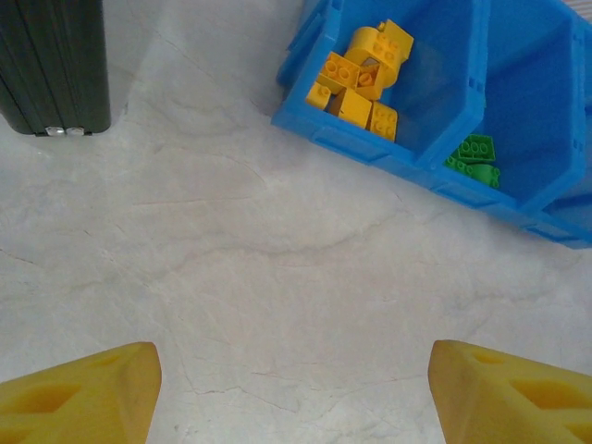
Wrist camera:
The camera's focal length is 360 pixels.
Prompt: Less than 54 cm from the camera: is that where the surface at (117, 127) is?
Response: Yep

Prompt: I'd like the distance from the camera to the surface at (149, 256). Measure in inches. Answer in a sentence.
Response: The surface at (149, 256) is at a depth of 12 in.

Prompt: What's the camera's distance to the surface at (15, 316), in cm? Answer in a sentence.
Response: Measured from the camera, the surface at (15, 316) is 25 cm away.

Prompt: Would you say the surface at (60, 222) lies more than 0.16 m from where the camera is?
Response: Yep

